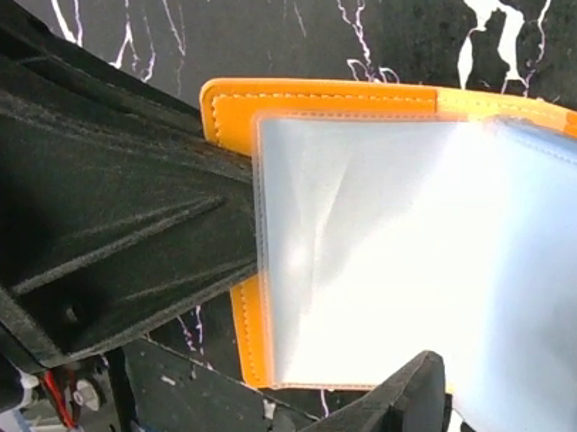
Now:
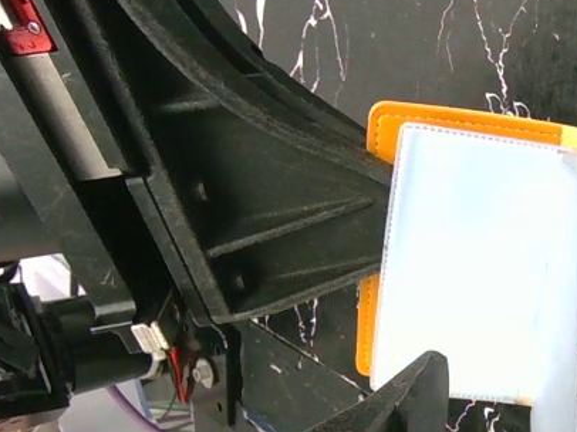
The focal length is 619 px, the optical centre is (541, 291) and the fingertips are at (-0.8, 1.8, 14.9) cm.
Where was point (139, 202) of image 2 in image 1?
out of view
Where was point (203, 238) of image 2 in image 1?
[4, 272]
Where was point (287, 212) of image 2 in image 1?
[116, 225]
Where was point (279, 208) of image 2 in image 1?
[105, 220]
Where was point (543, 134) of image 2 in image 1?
[416, 100]
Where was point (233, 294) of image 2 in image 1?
[65, 331]
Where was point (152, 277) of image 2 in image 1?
out of view
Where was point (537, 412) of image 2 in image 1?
[461, 401]
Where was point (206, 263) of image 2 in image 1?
[15, 302]
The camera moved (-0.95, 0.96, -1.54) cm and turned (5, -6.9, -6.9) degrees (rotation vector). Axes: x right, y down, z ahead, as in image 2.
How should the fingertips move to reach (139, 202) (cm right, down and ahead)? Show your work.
Same point in image 1: out of view, so can't triangulate
Estimated depth ≈ 15.4 cm
Right of the camera = (x - centre x) × depth / focal length = (139 - 541) × 15.4 / 619 = -10.0 cm
Down from the camera = (y - centre y) × depth / focal length = (202 - 291) × 15.4 / 619 = -2.2 cm
Offset = (right, down, depth) - fingertips = (-10.0, -2.2, 15.4) - (-0.8, 1.8, 14.9) = (-9.2, -4.0, 0.5) cm
If I closed now, would that point be between the fingertips? no
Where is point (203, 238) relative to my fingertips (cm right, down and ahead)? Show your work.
Same point in image 1: (4, 272)
Lens distortion: small
With the camera's turn undone = (4, 272) rotated by (-5, 6.9, 6.9) degrees = (126, 271)
Parallax in x = 126 - 203 = -77 px
Pixels from centre = 126 - 541 = -415 px
Depth = (focal length × move right - pixels from centre × move ahead) / parallax = (619 × (-0.95) - (-415) × (-1.54)) / (-77) = (-588.05 - 639.1) / (-77) = -1227.15 / (-77) = 15.9 cm
Right of the camera = (x - centre x) × depth / focal length = (203 - 541) × 15.9 / 619 = -8.7 cm
Down from the camera = (y - centre y) × depth / focal length = (238 - 291) × 15.9 / 619 = -1.4 cm
Offset = (right, down, depth) - fingertips = (-8.7, -1.4, 15.9) - (-0.8, 1.8, 14.9) = (-7.9, -3.2, 1.0) cm
If I closed now, would that point be between the fingertips? no
